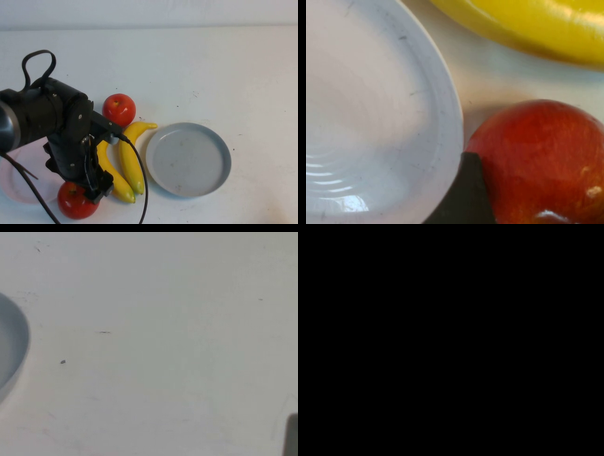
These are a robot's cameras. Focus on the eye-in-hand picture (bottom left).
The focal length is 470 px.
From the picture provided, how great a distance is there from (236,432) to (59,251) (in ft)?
0.840

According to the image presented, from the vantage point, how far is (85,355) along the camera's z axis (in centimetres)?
33.9

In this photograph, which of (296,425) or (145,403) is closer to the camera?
(296,425)

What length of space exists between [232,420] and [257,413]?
1.9 cm

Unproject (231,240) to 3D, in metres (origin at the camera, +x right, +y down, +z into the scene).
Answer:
(0.084, -0.106, 0.493)

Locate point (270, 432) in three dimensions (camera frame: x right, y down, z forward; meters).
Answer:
(0.075, 0.055, 0.294)

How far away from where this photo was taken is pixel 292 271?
451 mm

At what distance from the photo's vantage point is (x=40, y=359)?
1.089 ft

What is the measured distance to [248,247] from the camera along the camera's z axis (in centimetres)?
48.3

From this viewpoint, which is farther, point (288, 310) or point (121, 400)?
point (288, 310)

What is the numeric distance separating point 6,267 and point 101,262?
0.279ft

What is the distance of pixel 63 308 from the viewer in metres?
0.381

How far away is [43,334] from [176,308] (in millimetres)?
111

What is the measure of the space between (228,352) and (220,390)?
0.042 metres

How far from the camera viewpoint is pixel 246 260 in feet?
1.516

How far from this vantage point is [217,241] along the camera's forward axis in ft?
1.601

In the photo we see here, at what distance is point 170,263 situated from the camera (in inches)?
17.71

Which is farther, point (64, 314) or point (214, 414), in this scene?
point (64, 314)

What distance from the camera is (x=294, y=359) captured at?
0.350 m

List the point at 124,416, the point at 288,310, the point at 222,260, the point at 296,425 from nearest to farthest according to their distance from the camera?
the point at 296,425 < the point at 124,416 < the point at 288,310 < the point at 222,260

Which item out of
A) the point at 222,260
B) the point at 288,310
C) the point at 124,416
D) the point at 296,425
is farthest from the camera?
the point at 222,260

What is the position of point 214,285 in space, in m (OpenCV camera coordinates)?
(0.058, -0.052, 0.423)

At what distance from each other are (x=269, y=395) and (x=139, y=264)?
0.187 metres
